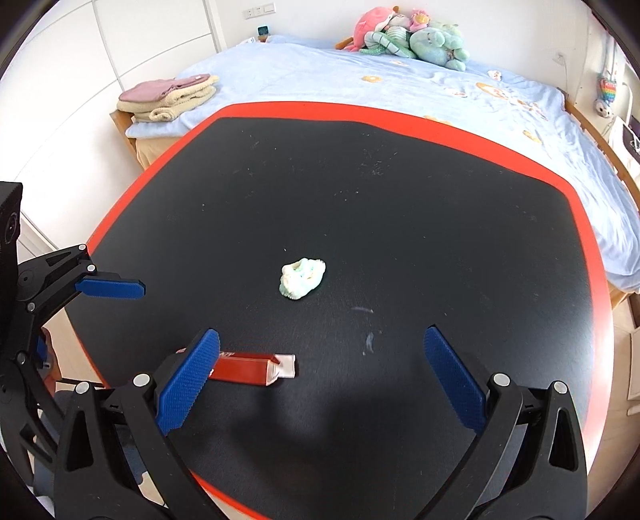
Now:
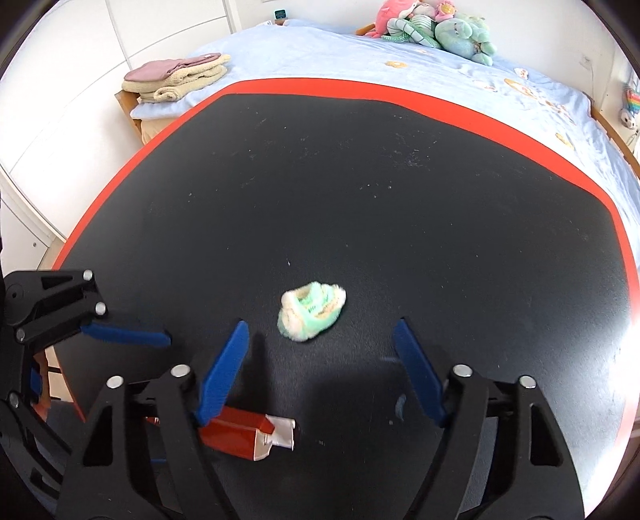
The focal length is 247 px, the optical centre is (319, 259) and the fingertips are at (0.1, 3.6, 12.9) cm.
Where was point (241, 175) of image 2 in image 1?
[243, 189]
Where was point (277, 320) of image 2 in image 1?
[279, 284]
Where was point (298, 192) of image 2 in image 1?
[289, 199]
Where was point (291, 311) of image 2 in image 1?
[289, 276]
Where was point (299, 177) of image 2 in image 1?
[289, 188]
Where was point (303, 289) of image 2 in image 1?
[296, 263]
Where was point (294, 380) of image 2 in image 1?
[292, 326]
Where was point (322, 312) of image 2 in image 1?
[310, 277]
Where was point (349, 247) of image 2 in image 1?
[327, 235]
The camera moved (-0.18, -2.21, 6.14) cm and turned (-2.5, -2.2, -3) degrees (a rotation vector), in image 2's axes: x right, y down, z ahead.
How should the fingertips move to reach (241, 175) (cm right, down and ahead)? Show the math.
Same point in image 1: (243, 189)
Lens distortion: too large to triangulate
Depth ≈ 20.5 cm
Right of the camera ≈ -7.1 cm
Down from the camera ≈ -7.5 cm
Offset = (right, down, depth) - fingertips = (-7.1, -7.5, 20.5) - (0.1, 3.6, 12.9) = (-7.2, -11.1, 7.6) cm
If I closed now, would that point be between the fingertips? no
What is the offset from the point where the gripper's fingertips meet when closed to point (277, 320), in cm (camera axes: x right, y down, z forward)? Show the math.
Same point in image 1: (279, 284)
Lens distortion: small
Corrected for the turn = (279, 284) rotated by (2.5, 2.2, 3) degrees = (288, 271)
Disparity in y = 271 - 320 = -49 px
Pixels from centre = 271 - 259 = 12 px
Depth = (focal length * move down - pixels from centre * move ahead) / disparity = (247 * (-2.21) - 12 * 6.14) / (-49) = (-545.87 - 73.68) / (-49) = -619.55 / (-49) = 12.6 cm
Right of the camera = (x - centre x) * depth / focal length = (277 - 319) * 12.6 / 247 = -2.1 cm
Down from the camera = (y - centre y) * depth / focal length = (320 - 259) * 12.6 / 247 = 3.1 cm
Offset = (right, down, depth) - fingertips = (-2.1, 3.1, 12.6) - (0.1, 3.6, 12.9) = (-2.2, -0.5, -0.3) cm
If I closed now, would that point be between the fingertips? maybe
